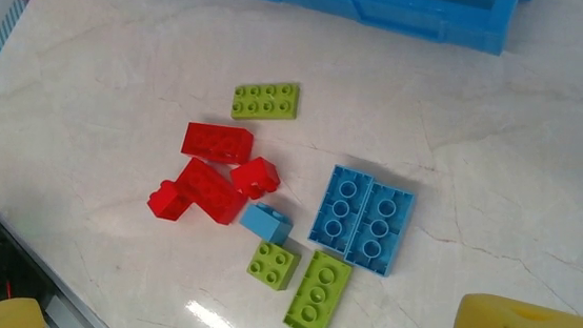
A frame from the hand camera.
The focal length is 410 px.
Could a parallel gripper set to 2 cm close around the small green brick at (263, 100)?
No
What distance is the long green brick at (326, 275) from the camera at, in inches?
12.7 in
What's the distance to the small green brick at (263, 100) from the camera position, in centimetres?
38.9 cm
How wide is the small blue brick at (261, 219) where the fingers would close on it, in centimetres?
2.4 cm
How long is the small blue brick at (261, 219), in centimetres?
4.1 cm
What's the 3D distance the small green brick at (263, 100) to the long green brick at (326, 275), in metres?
0.168 m
